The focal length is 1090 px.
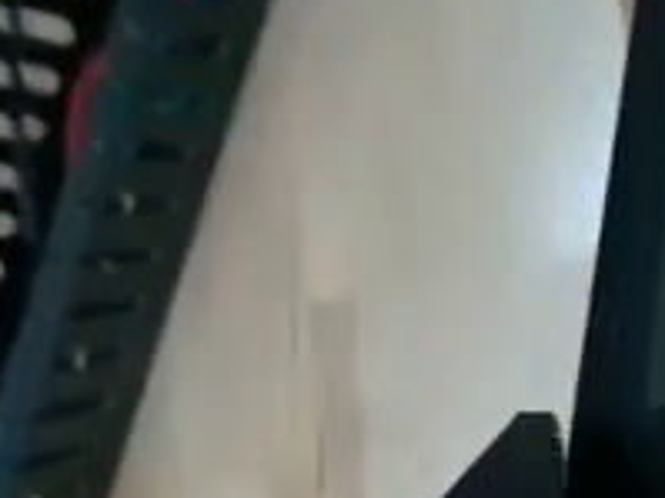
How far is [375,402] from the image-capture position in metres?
0.275

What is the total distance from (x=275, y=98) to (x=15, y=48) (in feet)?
0.235

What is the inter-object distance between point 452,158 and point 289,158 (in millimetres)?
49

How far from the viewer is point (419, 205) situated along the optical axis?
267mm

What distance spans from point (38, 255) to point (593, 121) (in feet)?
0.532

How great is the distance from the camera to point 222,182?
0.997ft

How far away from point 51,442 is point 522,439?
227 millimetres

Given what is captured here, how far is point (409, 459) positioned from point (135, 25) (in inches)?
4.78

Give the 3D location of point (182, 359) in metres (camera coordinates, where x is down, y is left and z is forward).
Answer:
(0.031, 0.040, 0.312)

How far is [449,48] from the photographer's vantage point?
10.38 inches

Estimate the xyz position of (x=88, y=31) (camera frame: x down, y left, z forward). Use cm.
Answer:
(-5.8, 6.3, 31.2)

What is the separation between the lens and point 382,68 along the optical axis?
0.901 feet

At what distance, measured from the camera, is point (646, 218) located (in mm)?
106

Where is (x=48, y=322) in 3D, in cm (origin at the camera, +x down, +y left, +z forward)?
(1.8, 6.8, 28.5)

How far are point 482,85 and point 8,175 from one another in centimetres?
15.1

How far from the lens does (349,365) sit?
0.915 feet

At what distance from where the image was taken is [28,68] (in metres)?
0.315

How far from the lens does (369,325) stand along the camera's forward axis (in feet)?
0.904
